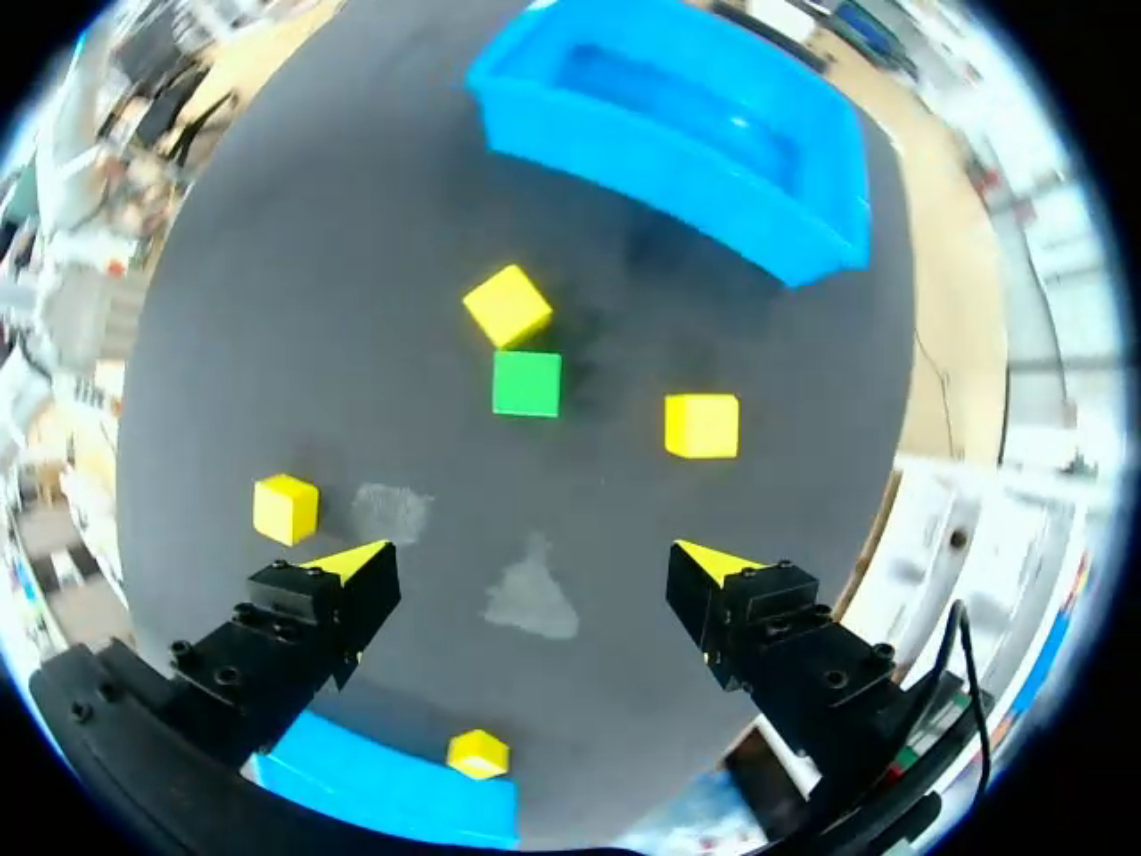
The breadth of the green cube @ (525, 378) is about 3 centimetres.
